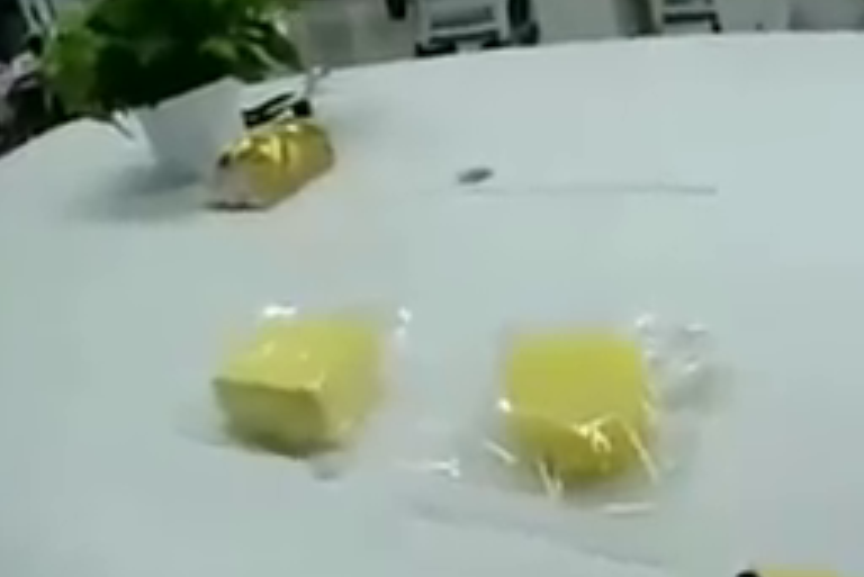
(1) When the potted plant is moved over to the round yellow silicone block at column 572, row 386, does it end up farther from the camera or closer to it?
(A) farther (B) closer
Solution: (B)
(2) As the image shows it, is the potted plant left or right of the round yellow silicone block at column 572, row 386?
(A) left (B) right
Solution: (A)
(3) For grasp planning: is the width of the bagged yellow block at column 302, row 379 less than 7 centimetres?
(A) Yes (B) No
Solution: (B)
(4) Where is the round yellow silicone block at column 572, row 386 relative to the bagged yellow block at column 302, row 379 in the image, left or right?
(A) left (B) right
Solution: (B)
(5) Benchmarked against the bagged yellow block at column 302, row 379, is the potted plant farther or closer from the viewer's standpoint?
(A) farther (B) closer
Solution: (A)
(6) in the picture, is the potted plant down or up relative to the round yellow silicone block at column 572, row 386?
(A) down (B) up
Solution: (B)
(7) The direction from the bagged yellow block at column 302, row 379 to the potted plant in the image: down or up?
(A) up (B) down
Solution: (A)
